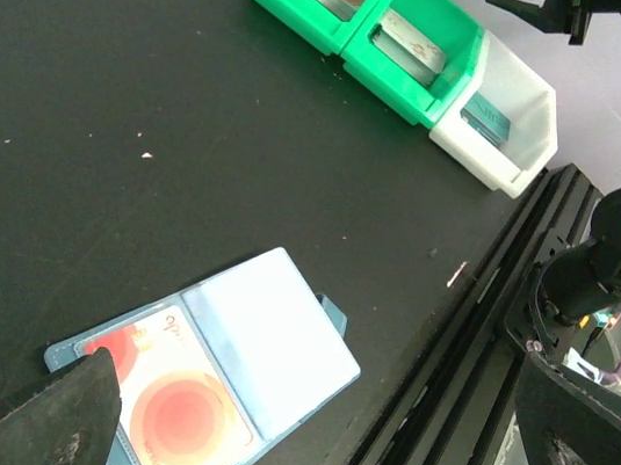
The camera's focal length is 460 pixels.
closer to viewer the spot at <185, 211> vs the spot at <583, 306>	The spot at <185, 211>.
camera-to-spot at <159, 56> distance	14.2 in.
the spot at <159, 117> to the spot at <192, 1> dist	6.1 in.
